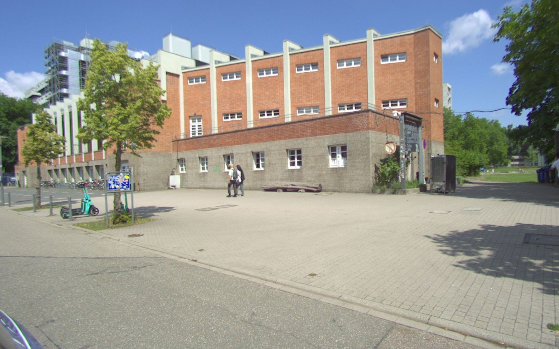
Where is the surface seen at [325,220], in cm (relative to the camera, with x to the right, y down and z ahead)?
(132, 127, 926)

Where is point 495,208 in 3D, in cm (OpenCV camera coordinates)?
(661, 101, 993)

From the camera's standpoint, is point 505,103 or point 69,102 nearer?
point 505,103

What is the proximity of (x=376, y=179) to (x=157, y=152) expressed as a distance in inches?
720

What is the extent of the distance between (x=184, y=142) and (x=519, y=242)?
2425 cm

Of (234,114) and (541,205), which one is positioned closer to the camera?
(541,205)

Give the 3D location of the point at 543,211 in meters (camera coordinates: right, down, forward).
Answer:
(7.11, 0.97, 8.74)

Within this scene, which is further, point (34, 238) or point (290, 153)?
point (290, 153)

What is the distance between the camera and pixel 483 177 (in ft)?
163

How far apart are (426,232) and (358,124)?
33.5 feet

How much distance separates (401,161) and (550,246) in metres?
11.2

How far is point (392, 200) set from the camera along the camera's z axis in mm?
13221

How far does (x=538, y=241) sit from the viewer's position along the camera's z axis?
574 centimetres

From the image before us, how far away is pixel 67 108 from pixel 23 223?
3773cm

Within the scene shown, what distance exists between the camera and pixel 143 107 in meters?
10.3

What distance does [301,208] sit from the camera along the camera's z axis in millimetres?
12182

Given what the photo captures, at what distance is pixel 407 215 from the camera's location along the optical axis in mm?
9476

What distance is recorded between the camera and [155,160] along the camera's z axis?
26.6 metres

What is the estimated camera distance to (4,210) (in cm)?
1691

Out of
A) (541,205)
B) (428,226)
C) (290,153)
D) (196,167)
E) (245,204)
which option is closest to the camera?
(428,226)

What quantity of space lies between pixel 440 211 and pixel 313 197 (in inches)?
278

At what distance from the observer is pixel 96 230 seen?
29.9 feet

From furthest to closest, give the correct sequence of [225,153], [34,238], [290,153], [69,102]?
[69,102] > [225,153] > [290,153] > [34,238]
